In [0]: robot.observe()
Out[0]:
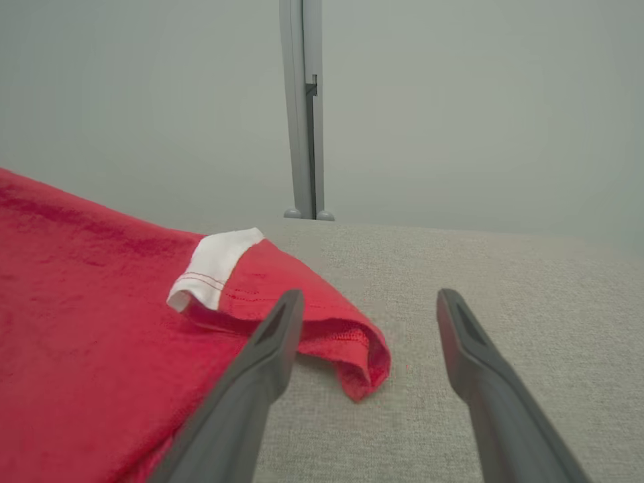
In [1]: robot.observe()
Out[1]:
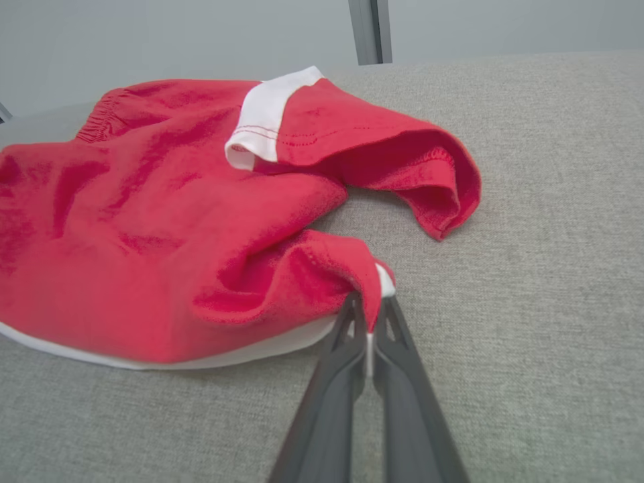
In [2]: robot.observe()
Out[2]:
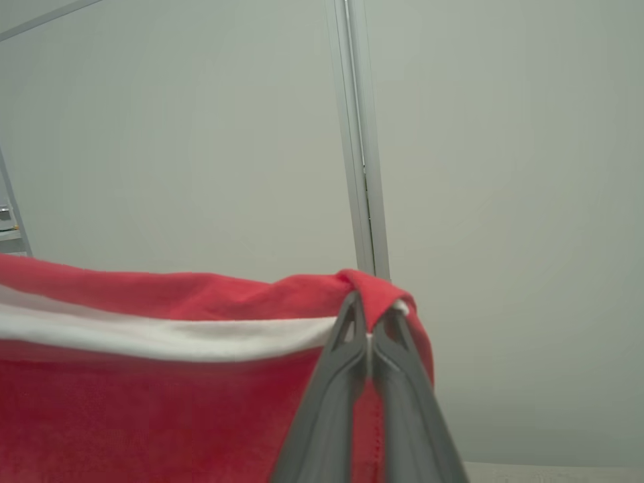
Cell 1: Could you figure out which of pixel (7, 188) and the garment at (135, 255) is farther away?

Pixel (7, 188) lies farther out.

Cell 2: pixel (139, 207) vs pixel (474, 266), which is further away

I think pixel (139, 207).

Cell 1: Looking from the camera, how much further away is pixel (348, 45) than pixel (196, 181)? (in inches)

That's about 17.7 inches.

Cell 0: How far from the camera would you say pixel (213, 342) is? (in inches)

The camera is 7.6 inches from pixel (213, 342).

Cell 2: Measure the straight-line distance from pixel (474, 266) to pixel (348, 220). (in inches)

It's about 11.0 inches.

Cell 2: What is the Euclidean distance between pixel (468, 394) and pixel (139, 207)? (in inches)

It's about 35.5 inches.

